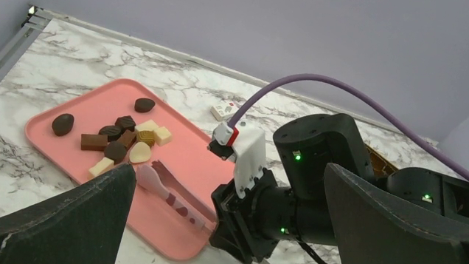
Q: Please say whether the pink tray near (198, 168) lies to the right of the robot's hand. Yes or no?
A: no
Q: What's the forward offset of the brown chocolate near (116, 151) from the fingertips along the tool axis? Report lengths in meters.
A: 0.196 meters
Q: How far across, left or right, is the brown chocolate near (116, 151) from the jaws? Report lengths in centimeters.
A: 17.9 centimeters to the left
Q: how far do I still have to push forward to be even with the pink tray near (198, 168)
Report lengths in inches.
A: 8.5 inches
